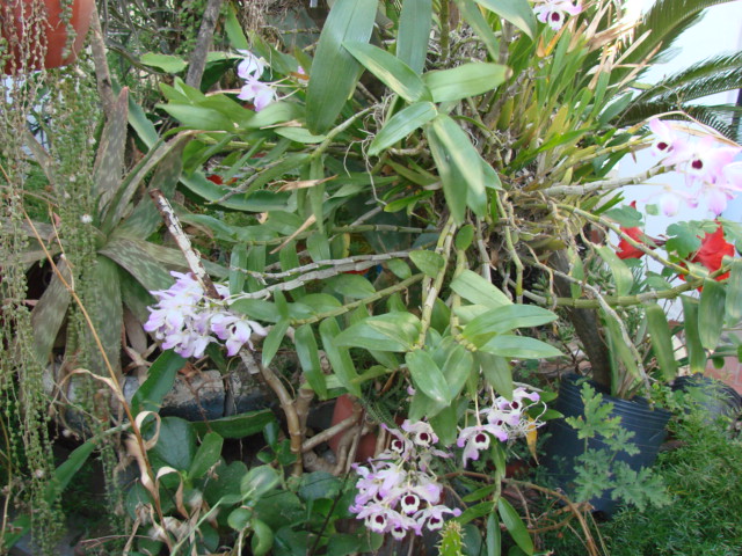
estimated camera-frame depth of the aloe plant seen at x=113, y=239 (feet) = 6.3
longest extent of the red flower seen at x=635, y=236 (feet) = 0.4
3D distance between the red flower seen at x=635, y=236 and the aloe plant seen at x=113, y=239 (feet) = 3.6
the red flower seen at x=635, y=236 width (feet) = 0.3
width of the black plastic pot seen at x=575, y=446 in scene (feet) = 0.9
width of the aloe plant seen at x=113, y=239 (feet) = 1.9
